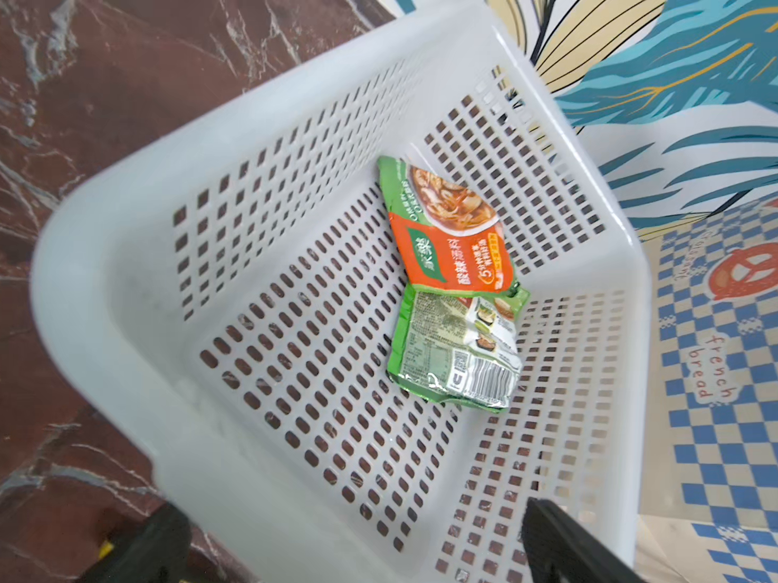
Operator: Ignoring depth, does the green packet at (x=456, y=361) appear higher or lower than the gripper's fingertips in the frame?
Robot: In the frame, the green packet at (x=456, y=361) appears higher than the gripper's fingertips.
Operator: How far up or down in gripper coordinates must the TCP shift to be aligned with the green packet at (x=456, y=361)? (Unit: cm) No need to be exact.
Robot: Move 6 centimeters down.
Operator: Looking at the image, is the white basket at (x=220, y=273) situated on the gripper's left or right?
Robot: Left, no doubt.
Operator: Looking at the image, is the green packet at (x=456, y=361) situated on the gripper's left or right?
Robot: Right, no doubt.
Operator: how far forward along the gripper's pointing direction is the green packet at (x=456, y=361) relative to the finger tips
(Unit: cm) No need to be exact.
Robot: Estimated 16 centimeters.
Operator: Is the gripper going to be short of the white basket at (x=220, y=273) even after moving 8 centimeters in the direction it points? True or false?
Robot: True.
